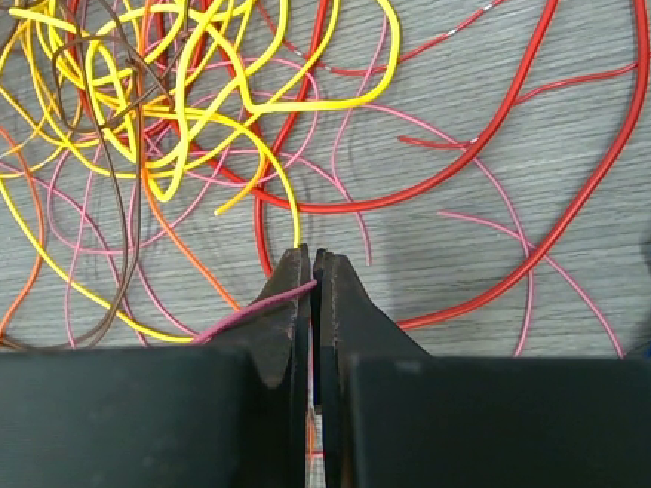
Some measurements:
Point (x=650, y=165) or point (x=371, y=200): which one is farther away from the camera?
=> point (x=371, y=200)
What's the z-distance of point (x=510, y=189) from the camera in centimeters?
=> 19.3cm
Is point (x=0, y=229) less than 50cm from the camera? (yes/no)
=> yes
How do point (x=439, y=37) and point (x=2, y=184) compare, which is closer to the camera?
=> point (x=439, y=37)
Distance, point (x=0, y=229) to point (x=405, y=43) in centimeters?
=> 22.0cm
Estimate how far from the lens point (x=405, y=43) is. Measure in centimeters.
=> 20.9cm
